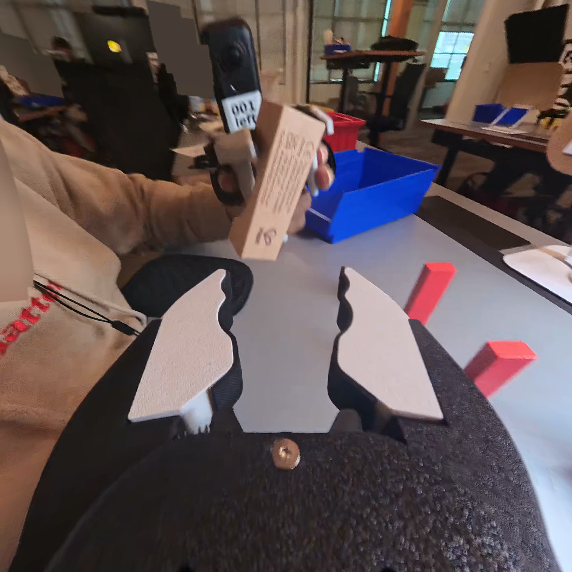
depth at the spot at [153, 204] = 367 mm
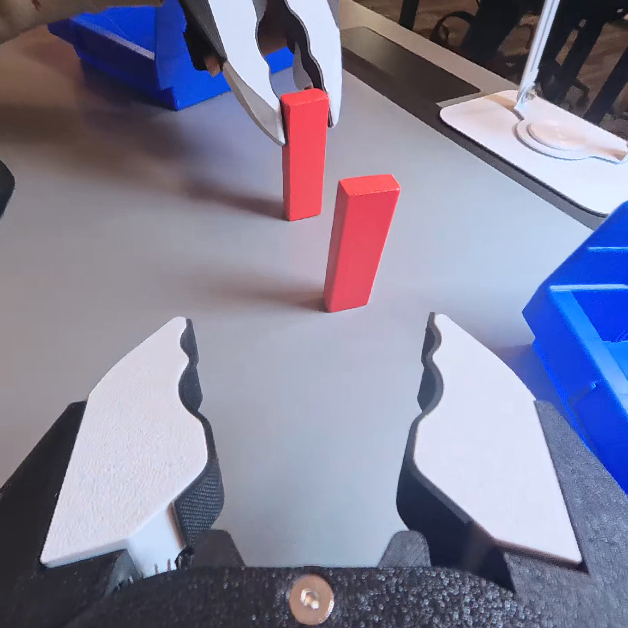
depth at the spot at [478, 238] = 320 mm
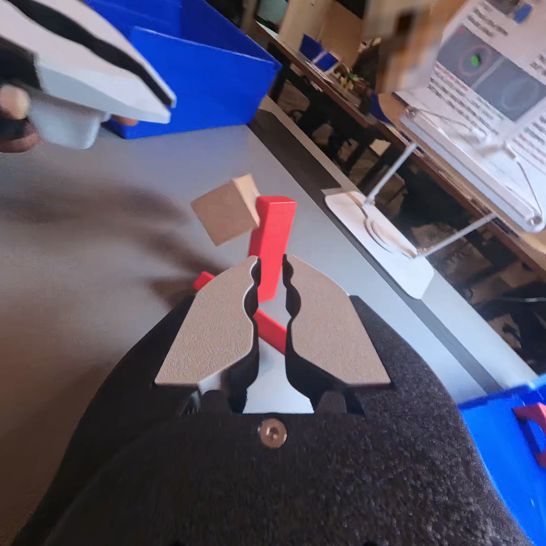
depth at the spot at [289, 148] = 467 mm
